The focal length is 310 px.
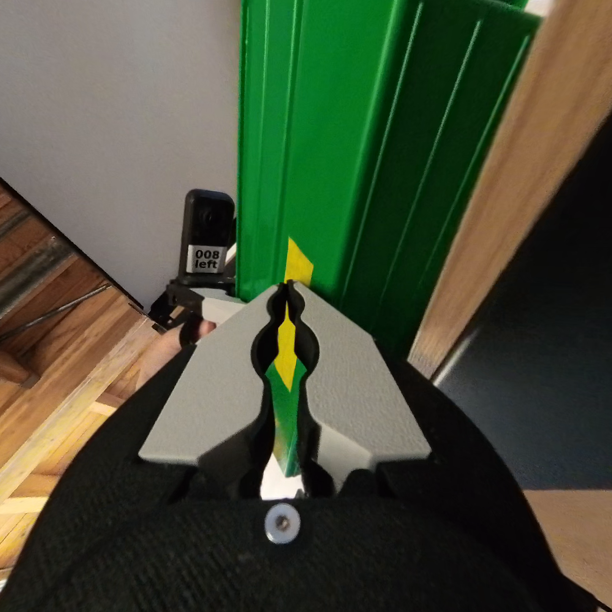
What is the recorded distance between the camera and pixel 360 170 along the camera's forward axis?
9.8 centimetres

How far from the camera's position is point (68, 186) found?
1.606 ft

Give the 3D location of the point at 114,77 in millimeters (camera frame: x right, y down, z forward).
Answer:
(-313, -371, 486)

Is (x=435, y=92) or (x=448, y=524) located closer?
(x=448, y=524)

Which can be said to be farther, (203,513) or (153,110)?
(153,110)

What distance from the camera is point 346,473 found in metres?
0.07

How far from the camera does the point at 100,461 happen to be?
0.198 feet

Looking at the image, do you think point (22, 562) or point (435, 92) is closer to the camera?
point (22, 562)

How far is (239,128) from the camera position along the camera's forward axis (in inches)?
6.49

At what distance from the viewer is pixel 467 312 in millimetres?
69

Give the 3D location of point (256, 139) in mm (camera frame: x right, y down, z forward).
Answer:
(-25, -82, 151)

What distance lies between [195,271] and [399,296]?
227mm

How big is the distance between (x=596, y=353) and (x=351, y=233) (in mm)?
73

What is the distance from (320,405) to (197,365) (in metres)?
0.04

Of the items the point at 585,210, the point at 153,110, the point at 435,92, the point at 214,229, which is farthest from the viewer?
the point at 153,110

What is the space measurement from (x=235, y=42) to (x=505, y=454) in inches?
32.91

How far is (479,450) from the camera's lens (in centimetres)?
6.7

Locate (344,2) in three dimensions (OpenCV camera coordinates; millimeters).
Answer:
(10, -86, 89)

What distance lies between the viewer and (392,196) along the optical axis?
107 mm

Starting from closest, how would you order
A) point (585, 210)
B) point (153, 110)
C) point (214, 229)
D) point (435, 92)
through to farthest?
point (585, 210) < point (435, 92) < point (214, 229) < point (153, 110)

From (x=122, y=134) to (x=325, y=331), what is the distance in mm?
626

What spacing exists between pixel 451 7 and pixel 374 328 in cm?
11.0

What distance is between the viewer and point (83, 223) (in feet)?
1.75
